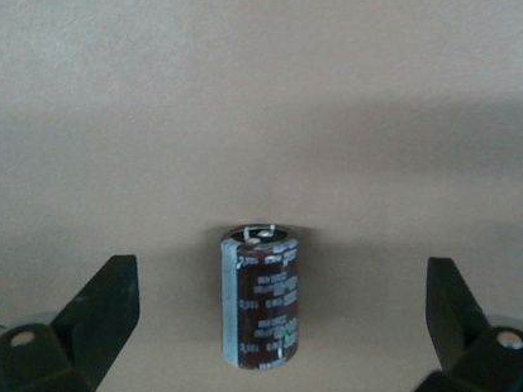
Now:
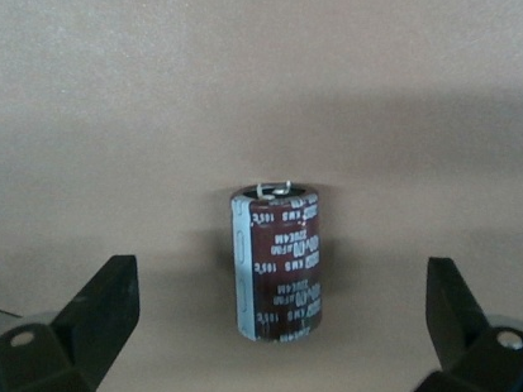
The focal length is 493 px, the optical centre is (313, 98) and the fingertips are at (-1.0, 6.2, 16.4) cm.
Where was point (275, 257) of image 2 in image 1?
[257, 295]
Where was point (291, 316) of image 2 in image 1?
[270, 347]
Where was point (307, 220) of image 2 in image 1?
[287, 263]
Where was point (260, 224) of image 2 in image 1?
[245, 266]
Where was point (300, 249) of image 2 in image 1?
[280, 289]
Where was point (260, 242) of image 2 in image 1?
[244, 282]
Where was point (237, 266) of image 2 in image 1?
[224, 300]
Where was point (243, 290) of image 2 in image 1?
[229, 322]
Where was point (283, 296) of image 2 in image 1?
[263, 330]
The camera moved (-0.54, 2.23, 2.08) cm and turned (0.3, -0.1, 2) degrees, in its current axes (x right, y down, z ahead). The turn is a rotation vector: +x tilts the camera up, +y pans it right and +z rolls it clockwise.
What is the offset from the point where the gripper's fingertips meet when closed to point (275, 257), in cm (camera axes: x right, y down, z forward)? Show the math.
Match in image 1: (257, 295)
Lens distortion: small
Corrected for the turn = (257, 295) rotated by (-0.3, 0.1, -2) degrees = (265, 300)
Disparity in y = 300 - 257 = 43 px
Pixels from centre = 300 - 98 = 202 px
Depth = (focal length * move down - pixels from centre * move ahead) / disparity = (493 * 2.23 - 202 * 2.08) / 43 = (1099.39 - 420.16) / 43 = 679.23 / 43 = 15.8 cm
Right of the camera = (x - centre x) * depth / focal length = (275 - 313) * 15.8 / 493 = -1.2 cm
Down from the camera = (y - centre y) * depth / focal length = (257 - 98) * 15.8 / 493 = 5.1 cm
From the fingertips = (right, down, depth) - fingertips = (-1.2, 5.1, 15.8) - (-1.0, 6.2, 16.4) = (-0.2, -1.1, -0.6) cm
Between the fingers? maybe
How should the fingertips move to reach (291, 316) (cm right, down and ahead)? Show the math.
Match in image 1: (270, 347)
Lens distortion: small
Corrected for the turn = (270, 347) rotated by (-0.3, 0.1, -2) degrees = (280, 352)
Disparity in y = 352 - 316 = 36 px
Pixels from centre = 352 - 98 = 254 px
Depth = (focal length * move down - pixels from centre * move ahead) / disparity = (493 * 2.23 - 254 * 2.08) / 36 = (1099.39 - 528.32) / 36 = 571.07 / 36 = 15.9 cm
Right of the camera = (x - centre x) * depth / focal length = (291 - 313) * 15.9 / 493 = -0.7 cm
Down from the camera = (y - centre y) * depth / focal length = (316 - 98) * 15.9 / 493 = 7.0 cm
From the fingertips = (right, down, depth) - fingertips = (-0.7, 7.0, 15.9) - (-1.0, 6.2, 16.4) = (0.3, 0.8, -0.5) cm
Between the fingers? yes
